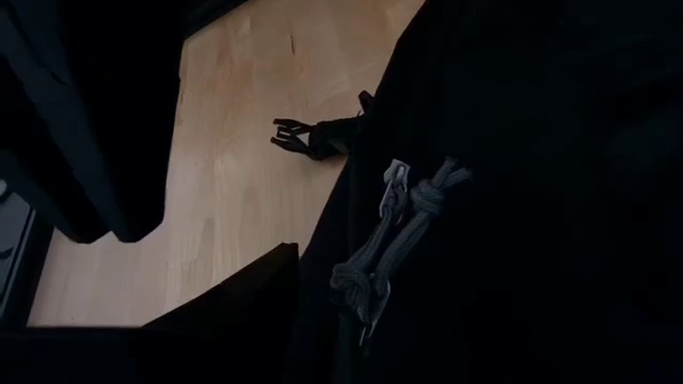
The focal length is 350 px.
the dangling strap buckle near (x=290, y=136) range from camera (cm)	23.5
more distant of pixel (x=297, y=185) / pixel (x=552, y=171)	pixel (x=297, y=185)
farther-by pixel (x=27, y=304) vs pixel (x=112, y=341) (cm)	28.6
